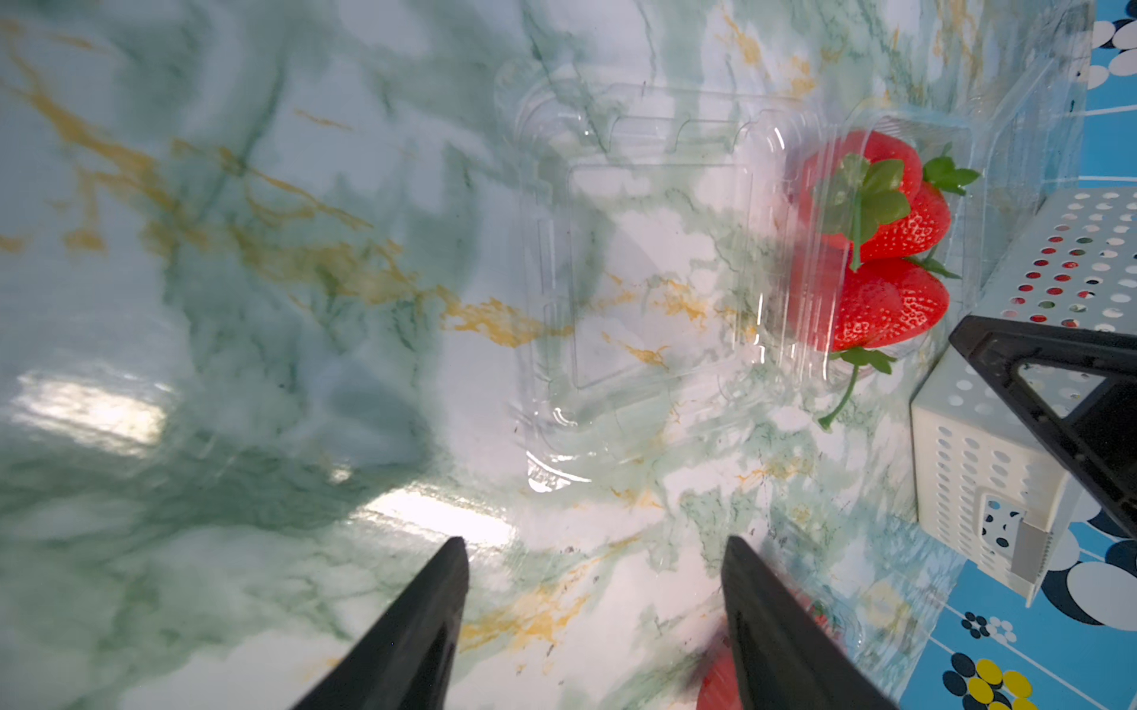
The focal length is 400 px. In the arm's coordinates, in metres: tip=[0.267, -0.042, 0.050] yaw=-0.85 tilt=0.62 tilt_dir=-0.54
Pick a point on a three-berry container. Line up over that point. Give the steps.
Three-berry container: pixel (689, 193)
Going straight down, the gripper lands at: (517, 473)
Gap right in the picture ≈ 0.066 m
Gap up in the picture ≈ 0.079 m
Picture right, in the arm's axes = (cos(yaw), sin(yaw)) = (cos(-0.85), sin(-0.85)) = (0.660, -0.751)
Picture up, in the arm's axes = (-sin(yaw), cos(yaw)) = (0.751, 0.660)
Move = gap right · picture right + gap up · picture up = 0.066 · (0.660, -0.751) + 0.079 · (0.751, 0.660) = (0.103, 0.003) m
Goal = tip + move = (0.267, -0.042) + (0.103, 0.003) = (0.370, -0.039) m
Distance to move = √(0.103² + 0.003²) = 0.103 m
Lined up before the move (within 0.02 m)? 0.103 ≥ 0.02, so no
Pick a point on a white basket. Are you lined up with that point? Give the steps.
White basket: pixel (996, 494)
Going straight down, the gripper lands at: (517, 473)
Gap right in the picture ≈ 0.335 m
Gap up in the picture ≈ -0.113 m
Picture right, in the arm's axes = (cos(yaw), sin(yaw)) = (cos(-0.85), sin(-0.85)) = (0.660, -0.751)
Picture up, in the arm's axes = (-sin(yaw), cos(yaw)) = (0.751, 0.660)
Move = gap right · picture right + gap up · picture up = 0.335 · (0.660, -0.751) + (-0.113) · (0.751, 0.660) = (0.136, -0.326) m
Goal = tip + move = (0.267, -0.042) + (0.136, -0.326) = (0.403, -0.368) m
Distance to move = √(0.136² + (-0.326)²) = 0.353 m
Lined up (within 0.02 m)? 0.353 ≥ 0.02, so no
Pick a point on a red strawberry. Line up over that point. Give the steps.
Red strawberry: pixel (906, 238)
Going straight down, the gripper lands at: (517, 473)
Gap right in the picture ≈ 0.151 m
Gap up in the picture ≈ 0.063 m
Picture right, in the arm's axes = (cos(yaw), sin(yaw)) = (cos(-0.85), sin(-0.85)) = (0.660, -0.751)
Picture up, in the arm's axes = (-sin(yaw), cos(yaw)) = (0.751, 0.660)
Move = gap right · picture right + gap up · picture up = 0.151 · (0.660, -0.751) + 0.063 · (0.751, 0.660) = (0.147, -0.072) m
Goal = tip + move = (0.267, -0.042) + (0.147, -0.072) = (0.414, -0.114) m
Distance to move = √(0.147² + (-0.072)²) = 0.164 m
Lined up before the move (within 0.02 m)? 0.164 ≥ 0.02, so no
